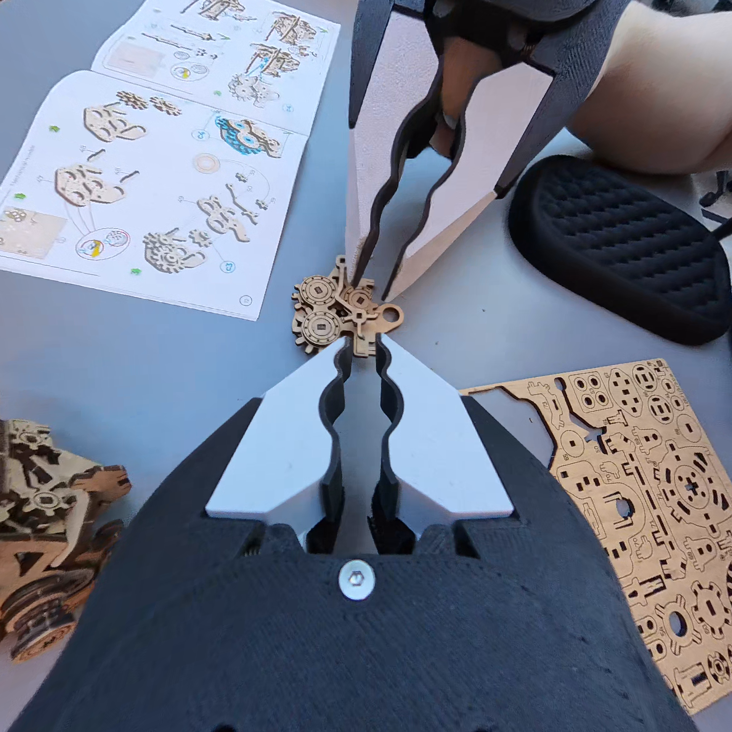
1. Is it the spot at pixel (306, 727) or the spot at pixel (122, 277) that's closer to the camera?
The spot at pixel (306, 727).
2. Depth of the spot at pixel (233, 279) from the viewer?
17.0 centimeters.
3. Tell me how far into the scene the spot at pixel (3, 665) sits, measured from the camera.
10.4 centimeters.
